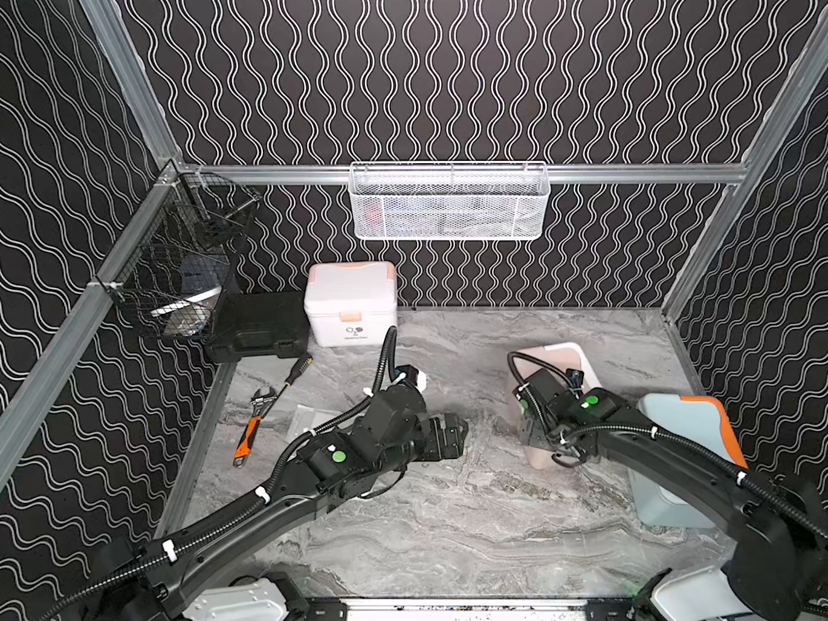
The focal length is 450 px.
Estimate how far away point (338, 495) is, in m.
0.529
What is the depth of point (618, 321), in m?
1.213
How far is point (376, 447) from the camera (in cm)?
56.1
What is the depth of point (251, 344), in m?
1.103
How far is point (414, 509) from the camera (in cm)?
89.1
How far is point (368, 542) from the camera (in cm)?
85.3
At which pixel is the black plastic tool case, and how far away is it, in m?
(242, 328), 1.106 m
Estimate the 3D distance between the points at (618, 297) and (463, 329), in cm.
43.6
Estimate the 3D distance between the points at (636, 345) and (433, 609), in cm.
80.1
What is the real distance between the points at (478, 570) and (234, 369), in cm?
73.5
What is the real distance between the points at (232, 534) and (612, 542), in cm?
69.6
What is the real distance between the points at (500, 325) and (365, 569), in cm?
67.5
